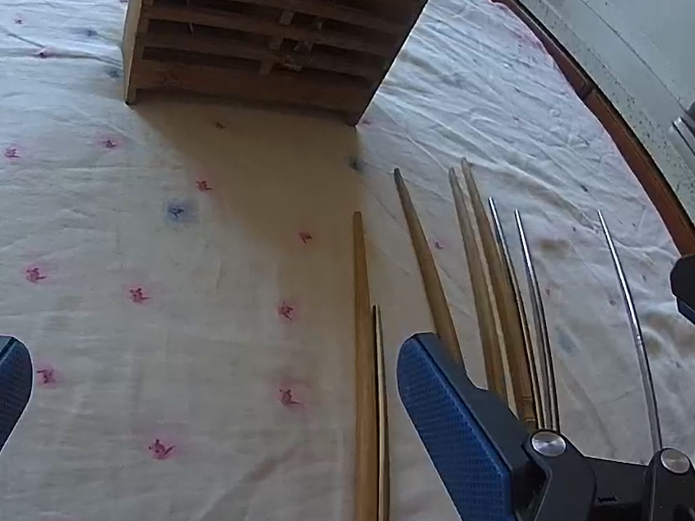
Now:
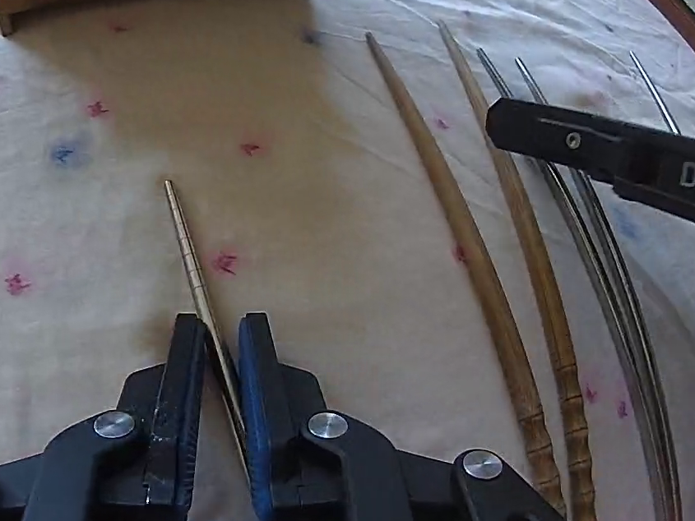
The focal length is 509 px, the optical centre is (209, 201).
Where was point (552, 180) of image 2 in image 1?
[515, 299]
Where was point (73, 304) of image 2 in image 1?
[180, 318]
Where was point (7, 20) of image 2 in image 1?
[134, 92]
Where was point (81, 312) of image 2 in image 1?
[185, 324]
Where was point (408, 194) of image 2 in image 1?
[408, 289]
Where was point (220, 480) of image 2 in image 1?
[268, 452]
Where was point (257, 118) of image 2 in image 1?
[313, 217]
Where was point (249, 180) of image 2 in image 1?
[305, 259]
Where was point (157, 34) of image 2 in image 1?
[247, 136]
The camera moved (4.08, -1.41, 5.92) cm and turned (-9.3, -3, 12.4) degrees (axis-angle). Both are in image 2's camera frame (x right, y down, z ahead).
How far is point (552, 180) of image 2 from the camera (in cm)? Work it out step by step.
Same point in image 1: (515, 299)
Lens distortion: too large to triangulate
Depth by eye ≈ 16.9 cm
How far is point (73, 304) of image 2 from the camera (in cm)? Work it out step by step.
Same point in image 1: (180, 318)
Lens distortion: small
Corrected for the turn = (180, 318) rotated by (9.3, 3, -12.4) degrees = (223, 235)
Shift in x = 223 − 73 = 150 px
Pixels from centre = 223 − 209 = 14 px
Depth = (focal length × move right − pixels from centre × move ahead) / shift = (509 × 4.08 − 14 × 5.92) / 150 = (2076.72 − 82.88) / 150 = 1993.84 / 150 = 13.3 cm
